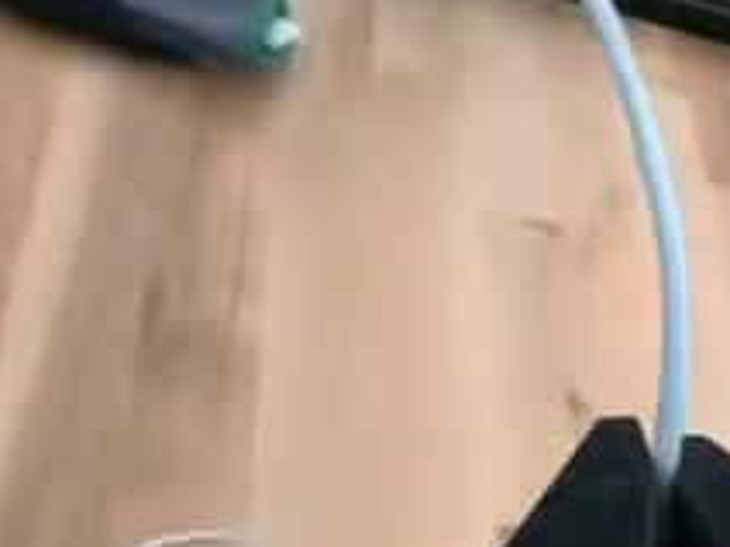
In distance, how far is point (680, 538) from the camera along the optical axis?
8.5cm

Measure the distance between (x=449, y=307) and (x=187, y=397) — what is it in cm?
11.5

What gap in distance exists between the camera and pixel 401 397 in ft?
1.409

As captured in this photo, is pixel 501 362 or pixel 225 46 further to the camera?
pixel 225 46

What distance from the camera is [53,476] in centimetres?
37.7

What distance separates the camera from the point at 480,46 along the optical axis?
570mm

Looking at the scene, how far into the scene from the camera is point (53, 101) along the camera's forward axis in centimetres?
47.3

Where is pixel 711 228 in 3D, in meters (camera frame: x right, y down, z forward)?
(0.173, -0.022, 0.538)

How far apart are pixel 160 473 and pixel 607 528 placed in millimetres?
323

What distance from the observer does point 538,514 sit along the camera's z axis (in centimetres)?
8.4

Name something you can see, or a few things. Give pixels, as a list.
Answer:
- cord (673, 325)

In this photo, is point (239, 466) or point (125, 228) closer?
point (239, 466)

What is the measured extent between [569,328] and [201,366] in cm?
15.6

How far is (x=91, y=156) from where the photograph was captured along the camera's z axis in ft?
1.513

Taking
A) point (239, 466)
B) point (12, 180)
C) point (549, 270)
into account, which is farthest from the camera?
point (549, 270)

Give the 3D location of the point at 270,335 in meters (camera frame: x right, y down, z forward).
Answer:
(-0.033, 0.023, 0.432)

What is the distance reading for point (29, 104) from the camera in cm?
46.8

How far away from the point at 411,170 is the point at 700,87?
0.204 m
